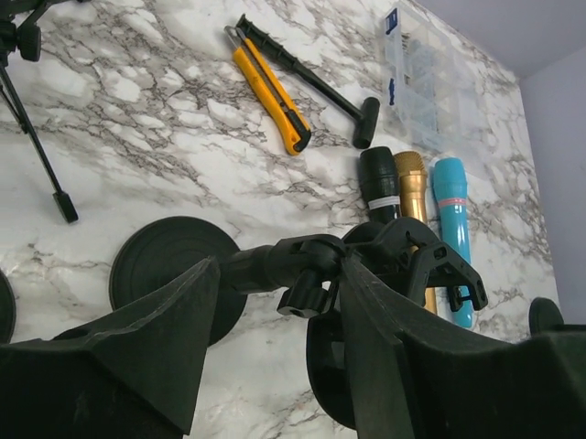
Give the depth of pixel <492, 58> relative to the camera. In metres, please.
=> 0.77 metres
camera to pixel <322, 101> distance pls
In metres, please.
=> 0.43 metres
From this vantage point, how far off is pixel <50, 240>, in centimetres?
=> 25 centimetres
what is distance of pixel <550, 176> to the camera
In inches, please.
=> 31 inches
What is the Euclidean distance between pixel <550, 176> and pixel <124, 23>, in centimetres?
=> 85 centimetres
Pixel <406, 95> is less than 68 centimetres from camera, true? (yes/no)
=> Yes
